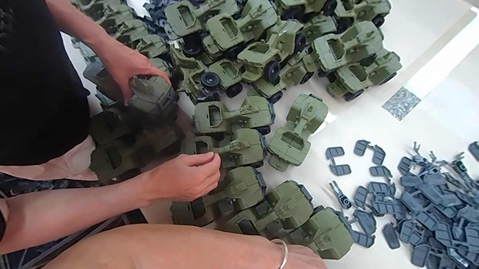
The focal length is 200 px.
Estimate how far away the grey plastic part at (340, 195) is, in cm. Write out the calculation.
Endpoints: (332, 180), (348, 209)
Physical size: about 7.3 cm
Size in pixels = sqrt((348 - 332)^2 + (209 - 180)^2) = 33 px
Distance = focal length * physical size / size in pixels = 200 * 7.3 / 33 = 44.2 cm
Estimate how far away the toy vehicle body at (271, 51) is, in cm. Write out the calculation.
Endpoints: (242, 78), (303, 25)
Physical size: about 19.3 cm
Size in pixels = sqrt((303 - 242)^2 + (78 - 25)^2) = 81 px
Distance = focal length * physical size / size in pixels = 200 * 19.3 / 81 = 47.7 cm
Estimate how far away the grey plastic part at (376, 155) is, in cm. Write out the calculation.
Endpoints: (355, 144), (384, 159)
Physical size: about 8.0 cm
Size in pixels = sqrt((384 - 355)^2 + (159 - 144)^2) = 33 px
Distance = focal length * physical size / size in pixels = 200 * 8.0 / 33 = 48.5 cm
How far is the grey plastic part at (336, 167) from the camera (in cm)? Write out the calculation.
Endpoints: (332, 146), (342, 175)
Physical size: about 7.3 cm
Size in pixels = sqrt((342 - 332)^2 + (175 - 146)^2) = 31 px
Distance = focal length * physical size / size in pixels = 200 * 7.3 / 31 = 47.1 cm
